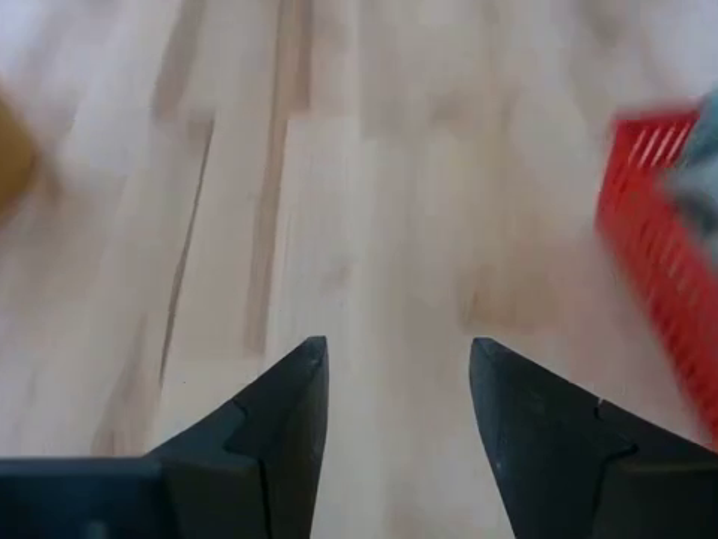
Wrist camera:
Prompt: Lateral offset direction of the bin located at (x=682, y=285) relative to the TCP: left or right? Use a full sentence.
Response: The side of the gripper that the bin located at (x=682, y=285) is on is the right.

Prompt: Along the gripper's pointing direction, would the bin located at (x=682, y=285) lie beyond a 100 millimetres advance?
Response: no

